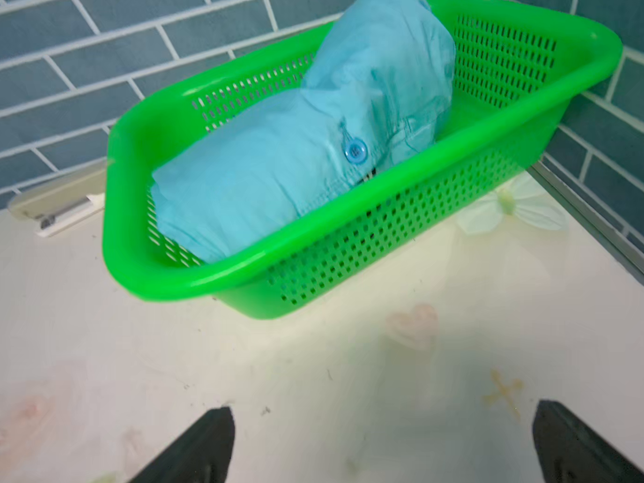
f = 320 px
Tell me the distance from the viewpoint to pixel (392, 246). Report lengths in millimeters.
248 mm.
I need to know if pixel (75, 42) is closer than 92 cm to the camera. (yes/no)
Yes.
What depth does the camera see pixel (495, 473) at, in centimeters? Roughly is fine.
15 cm.
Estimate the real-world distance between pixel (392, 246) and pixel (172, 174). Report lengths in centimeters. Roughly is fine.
16 cm.
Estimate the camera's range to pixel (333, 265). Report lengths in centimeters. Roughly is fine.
22 cm.
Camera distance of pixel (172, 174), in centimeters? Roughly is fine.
21 cm.
